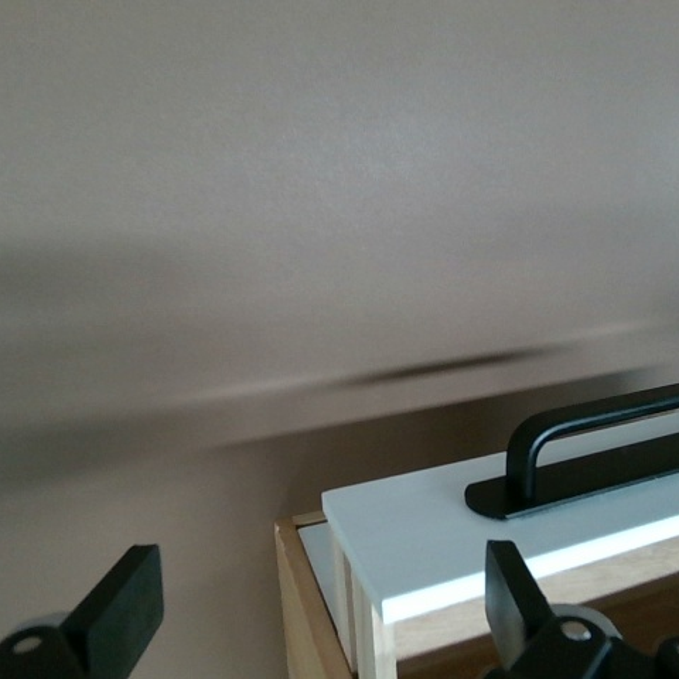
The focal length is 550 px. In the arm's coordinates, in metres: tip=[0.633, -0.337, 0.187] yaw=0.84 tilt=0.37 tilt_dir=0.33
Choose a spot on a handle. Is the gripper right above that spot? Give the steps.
Handle: pixel (556, 423)
Spot straight below the gripper: (243, 371)
Error right in the image: about 0.115 m
Error up in the image: about 0.006 m (as if seen from straight overhead; perspective puts the point's pixel below the landing spot)
Image right, in the arm's axes = (cos(yaw), sin(yaw)) = (cos(0.84), sin(0.84)) = (0.667, 0.745)
Image up, in the arm's axes = (-sin(yaw), cos(yaw)) = (-0.745, 0.667)
Move = error right * image right + error up * image up = 0.115 * (0.667, 0.745) + 0.006 * (-0.745, 0.667) = (0.072, 0.090) m
Target = tip + move = (0.633, -0.337) + (0.072, 0.090) = (0.705, -0.247) m
Distance to move = sqrt(0.072^2 + 0.090^2) = 0.115 m
Lined up (within 0.02 m)? 0.115 >= 0.02, so no
